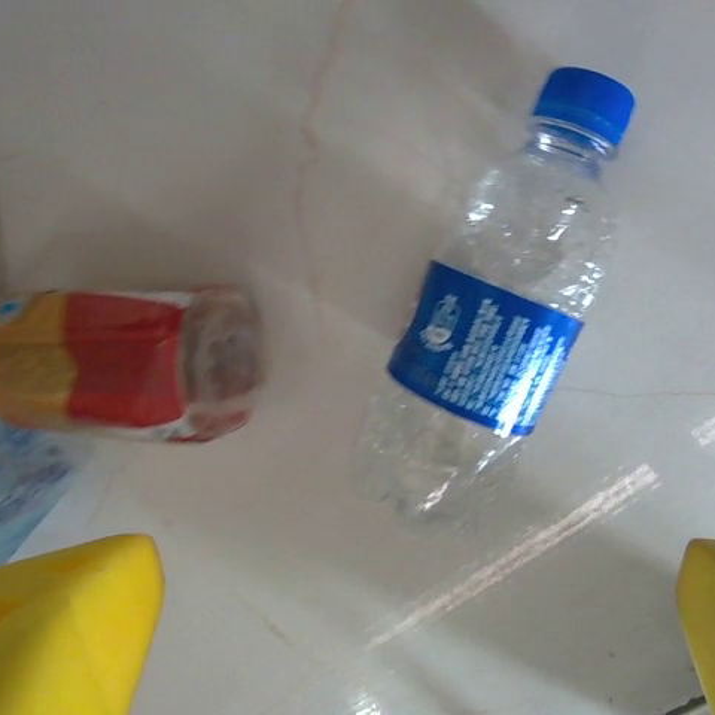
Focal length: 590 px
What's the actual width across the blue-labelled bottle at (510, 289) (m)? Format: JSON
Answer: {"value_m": 0.051}
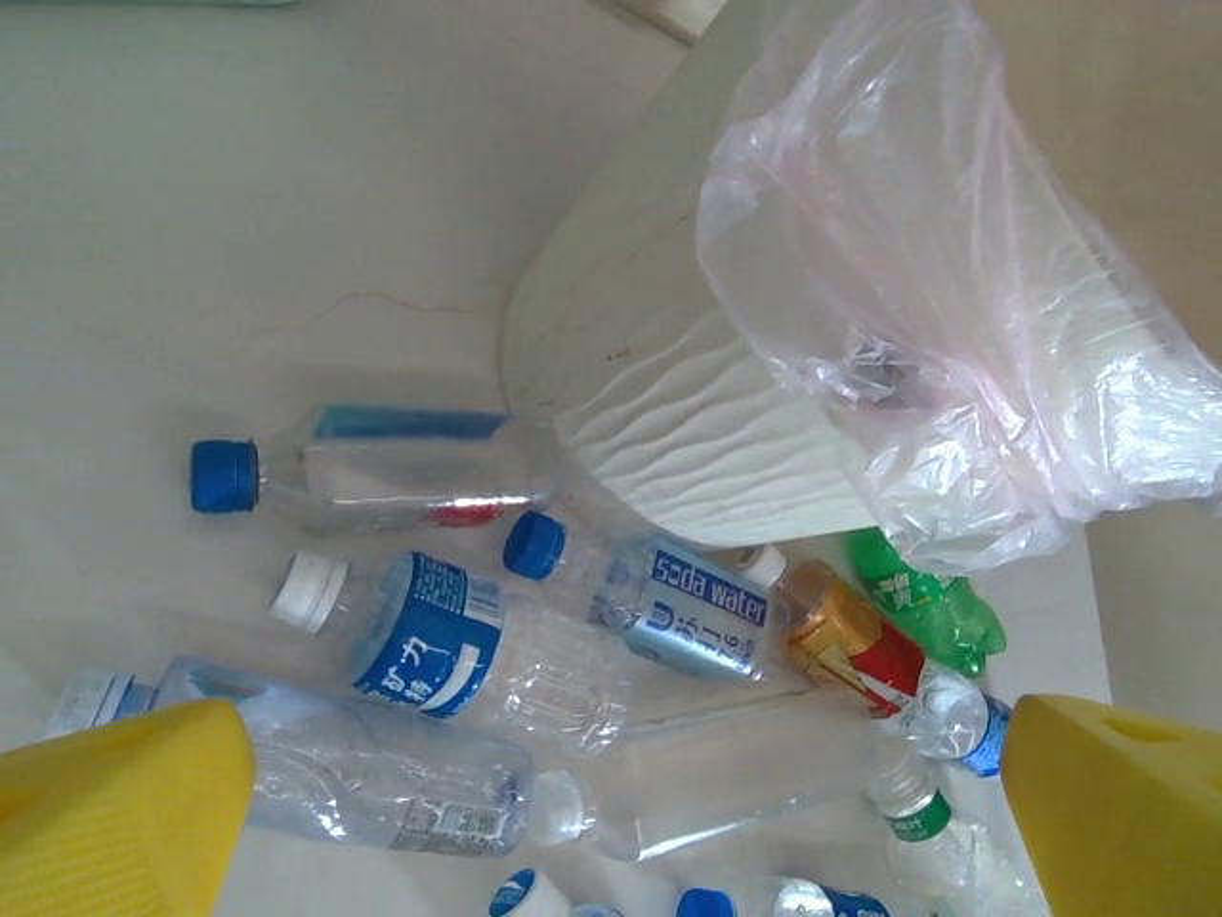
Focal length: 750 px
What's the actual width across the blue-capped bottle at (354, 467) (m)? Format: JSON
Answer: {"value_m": 0.055}
